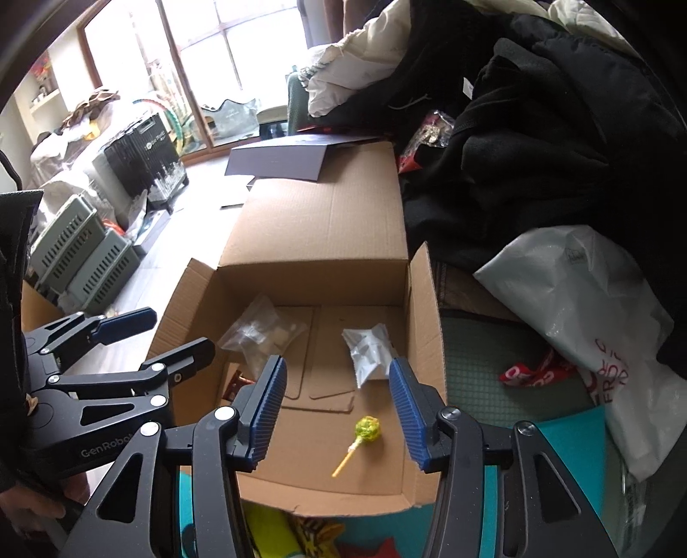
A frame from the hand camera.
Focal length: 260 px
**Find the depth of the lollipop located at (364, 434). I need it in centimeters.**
23.0

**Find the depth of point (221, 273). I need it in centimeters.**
31.1

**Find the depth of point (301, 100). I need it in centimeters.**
68.6

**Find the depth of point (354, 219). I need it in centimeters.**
30.2

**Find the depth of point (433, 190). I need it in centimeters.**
28.6

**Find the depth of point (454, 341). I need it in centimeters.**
30.2

